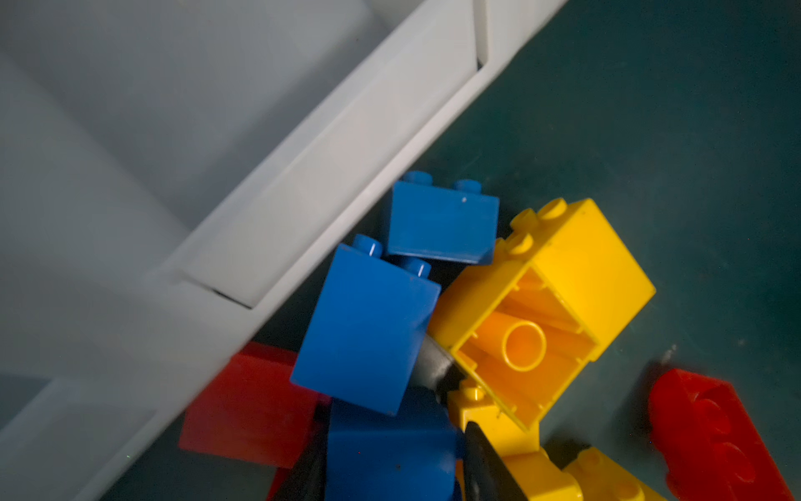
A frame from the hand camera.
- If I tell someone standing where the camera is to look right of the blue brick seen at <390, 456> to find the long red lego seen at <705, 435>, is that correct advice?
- Yes
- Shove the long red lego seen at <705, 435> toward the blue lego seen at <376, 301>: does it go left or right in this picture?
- Left
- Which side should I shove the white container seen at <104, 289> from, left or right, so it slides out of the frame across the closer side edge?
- Right
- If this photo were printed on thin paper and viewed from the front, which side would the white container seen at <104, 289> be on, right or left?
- Left
